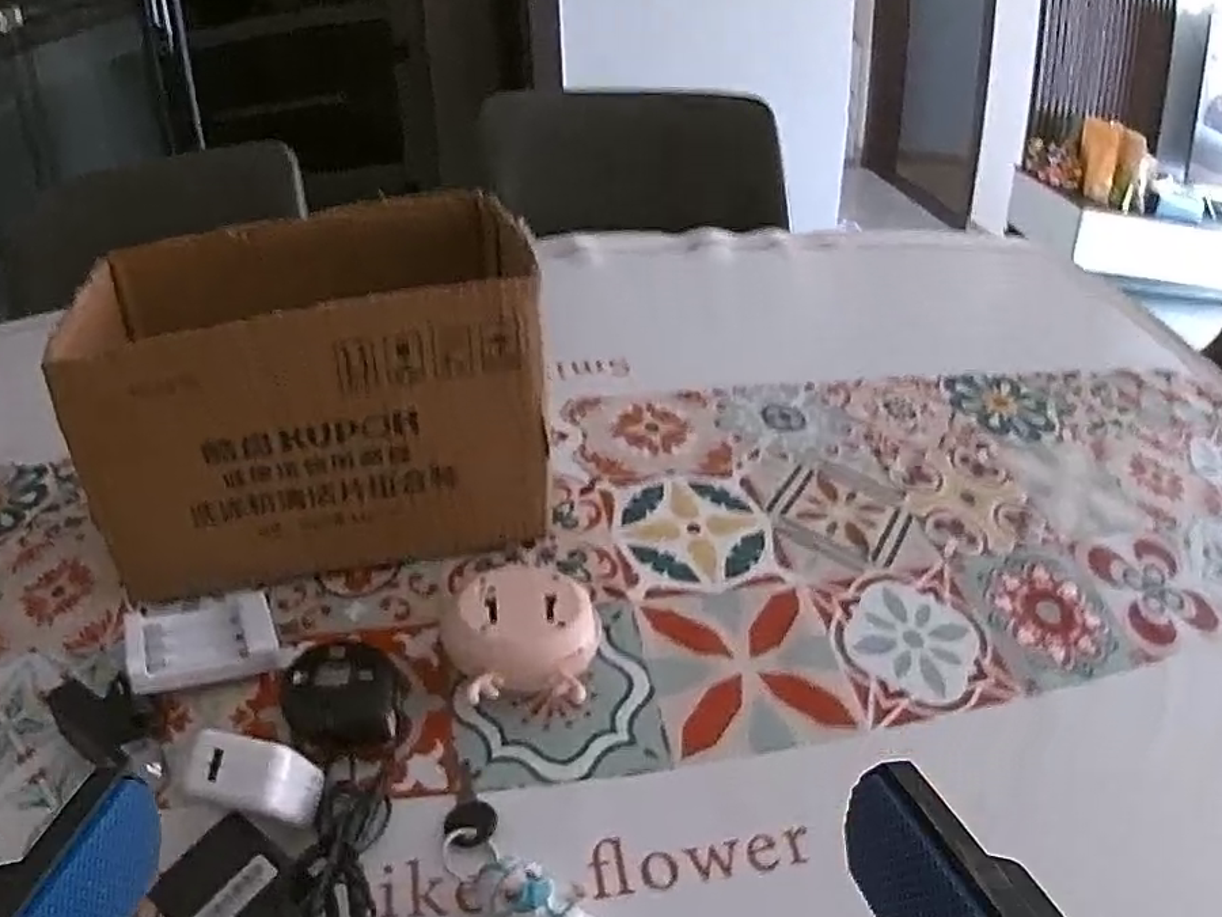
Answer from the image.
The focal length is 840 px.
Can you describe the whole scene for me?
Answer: A table covered with a patterned cloth holds a brown cardboard box, a pink piggy-like figure, and a cluster of small electronics and cables. Two blue-padded gripper fingers reach in from the bottom corners. Behind the table are dark chairs and a room with a low white surface holding colorful items.
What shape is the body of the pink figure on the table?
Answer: Round, like a squat ball
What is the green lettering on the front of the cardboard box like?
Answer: The lettering is black, not green.
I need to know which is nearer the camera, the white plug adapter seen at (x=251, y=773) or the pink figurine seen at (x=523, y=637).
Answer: the white plug adapter
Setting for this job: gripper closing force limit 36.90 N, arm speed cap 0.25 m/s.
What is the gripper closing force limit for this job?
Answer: The gripper closing force limit is 36.90 N.
